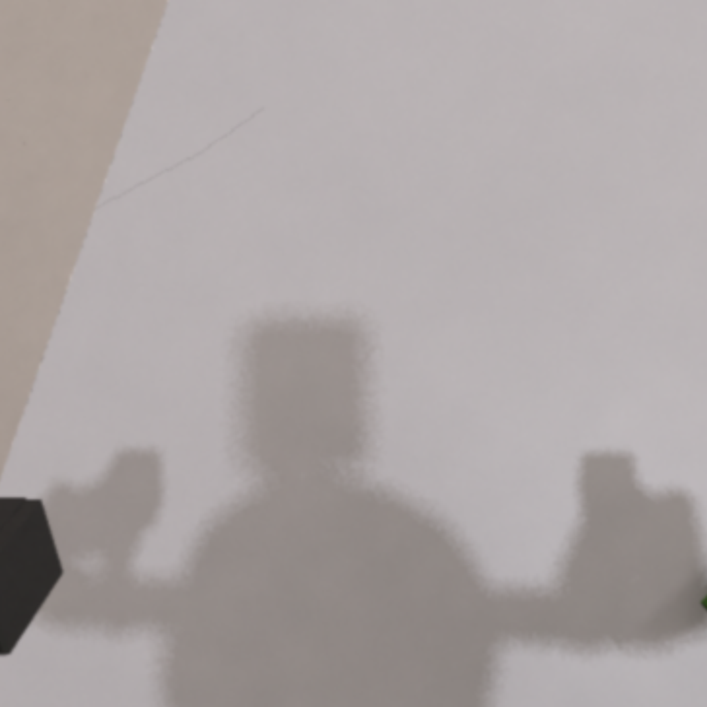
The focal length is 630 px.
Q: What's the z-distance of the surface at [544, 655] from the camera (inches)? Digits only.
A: 5.7
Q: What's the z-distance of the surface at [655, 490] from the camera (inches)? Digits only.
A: 5.8
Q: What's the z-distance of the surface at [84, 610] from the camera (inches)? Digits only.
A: 6.7
